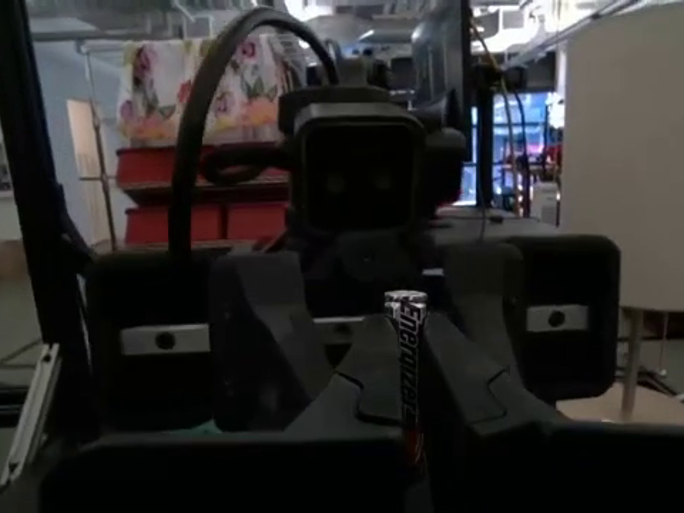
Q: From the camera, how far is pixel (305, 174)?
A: 17.9 centimeters.
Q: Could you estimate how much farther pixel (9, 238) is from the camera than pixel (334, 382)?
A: 420.5 centimeters.
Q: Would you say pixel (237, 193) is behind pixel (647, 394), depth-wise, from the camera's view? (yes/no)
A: Yes.
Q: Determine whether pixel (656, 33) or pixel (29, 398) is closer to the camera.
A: Pixel (656, 33).
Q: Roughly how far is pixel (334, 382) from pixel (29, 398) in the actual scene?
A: 58.7 centimeters.
